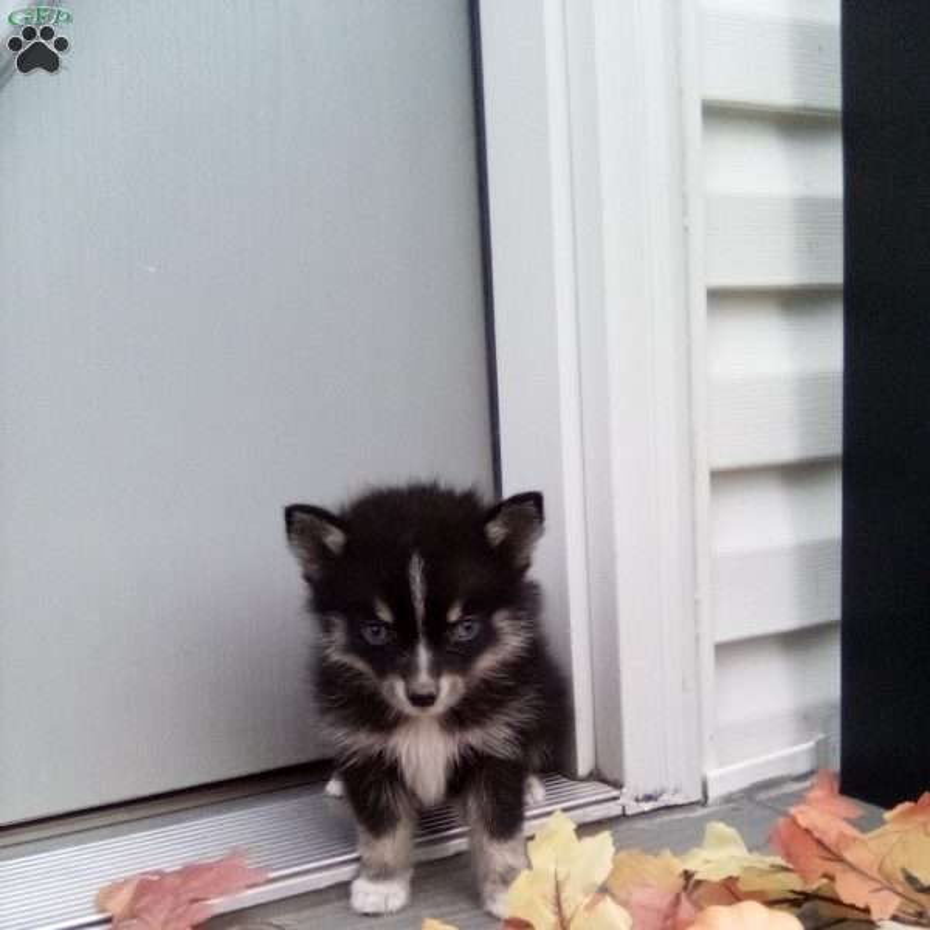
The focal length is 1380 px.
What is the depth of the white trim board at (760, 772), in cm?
84.9
